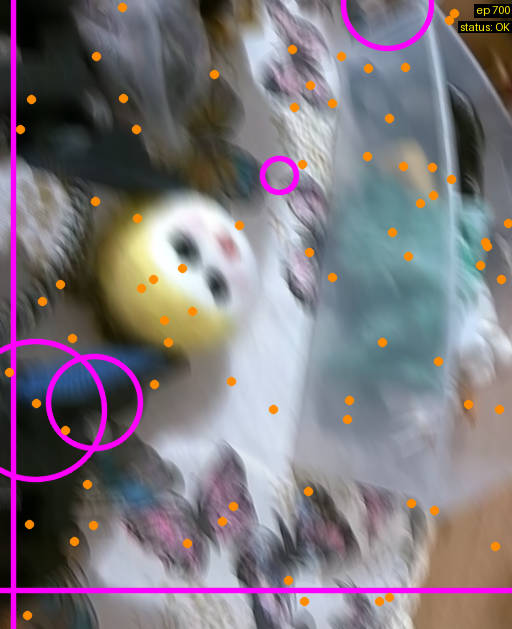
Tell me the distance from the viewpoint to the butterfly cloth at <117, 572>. 11.4 cm
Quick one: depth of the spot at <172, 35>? 10.7 cm
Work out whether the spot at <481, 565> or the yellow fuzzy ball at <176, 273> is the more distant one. the spot at <481, 565>
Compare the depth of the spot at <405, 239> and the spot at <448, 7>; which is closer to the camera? the spot at <405, 239>
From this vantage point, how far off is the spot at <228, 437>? 15.1 cm
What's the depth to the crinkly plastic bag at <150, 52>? 10.4 cm
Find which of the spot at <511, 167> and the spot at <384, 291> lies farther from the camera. the spot at <511, 167>
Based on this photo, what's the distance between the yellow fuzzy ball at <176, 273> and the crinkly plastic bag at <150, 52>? 7.3 cm
